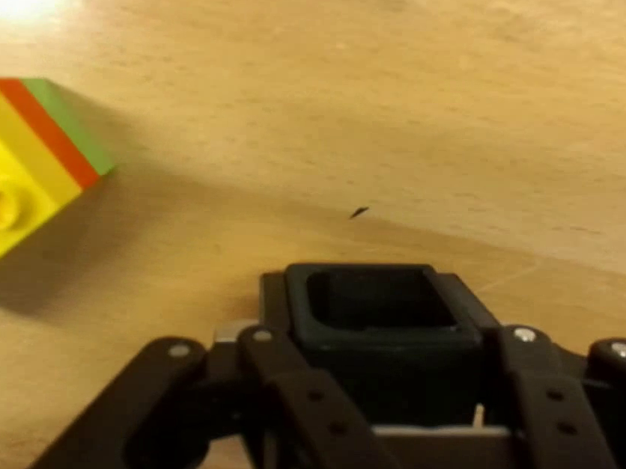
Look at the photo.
Seen from the camera, the spot at pixel <288, 121> lies at a depth of 16.1 cm.
The camera sees the spot at pixel <228, 130> at a depth of 15.9 cm.
The range from the camera to the spot at pixel <502, 229> is 18.0 cm.
From the lens, the spot at pixel <623, 296> is about 19.3 cm away.
The depth of the spot at pixel <377, 319> is 16.9 cm.
The spot at pixel <470, 241> has a depth from the camera of 18.0 cm.
The estimated depth of the spot at pixel <266, 249> from the camera is 17.1 cm.
In the real scene, the spot at pixel <288, 121> and the spot at pixel <266, 249> are separated by 4.0 cm, point to point.
